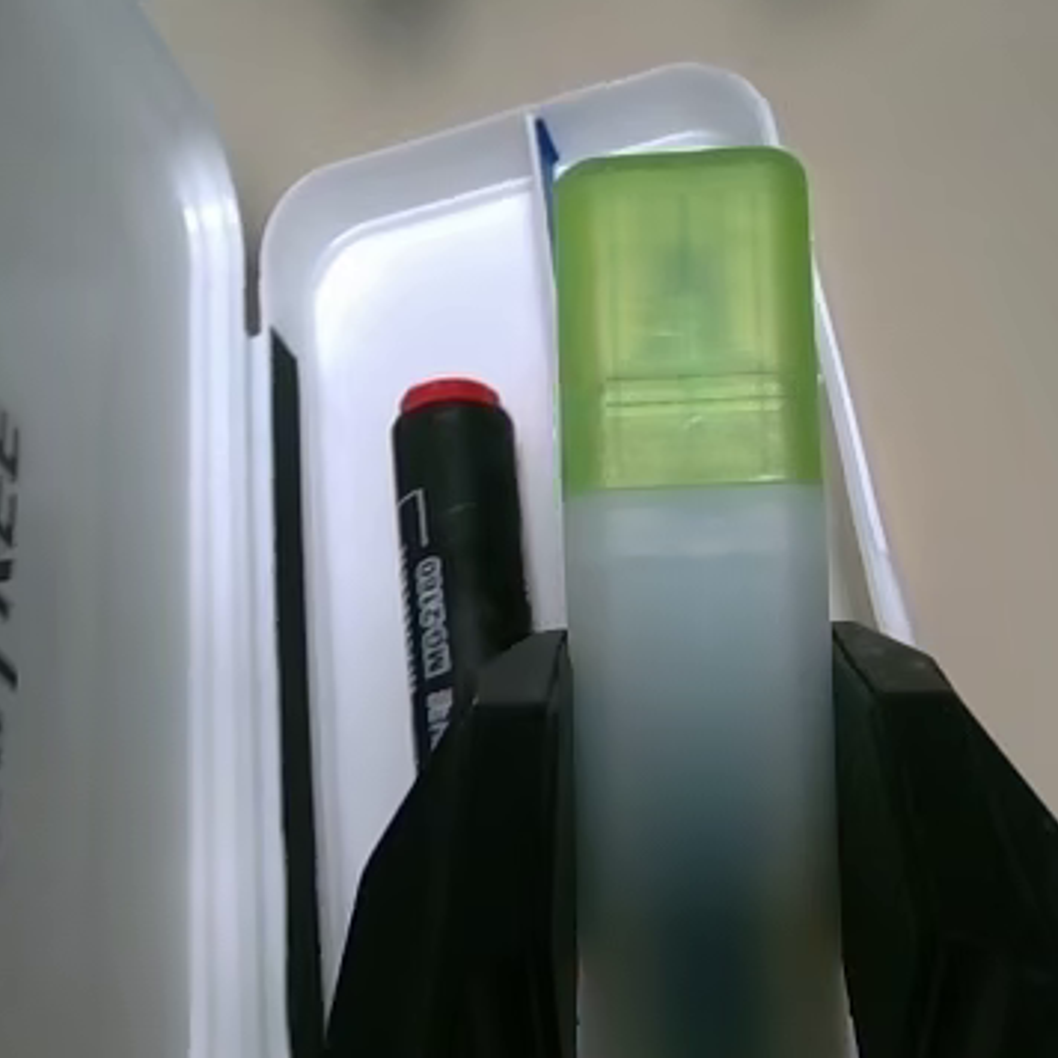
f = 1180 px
If someone wrongly assumed the black barrel and the green cap at (682, 251) were equally far from the camera, would they underestimate or overestimate how big the green cap at (682, 251) is compared with the black barrel? -> overestimate
Suppose someone stood far beyond both objects, looking straight back toward the camera. Which would be farther from them, the black barrel or the green cap at (682, 251)? -> the green cap
If the black barrel were nudged slightly to the left in the image, would the gap between it and the green cap at (682, 251) in the photo shrink? -> no
From the camera's view, can you rule out the green cap at (682, 251) being to the left of the black barrel? -> yes
If you slide a sheet of paper up over the printed photo from its bottom edge, which of the green cap at (682, 251) or the black barrel gets hidden first? -> the black barrel
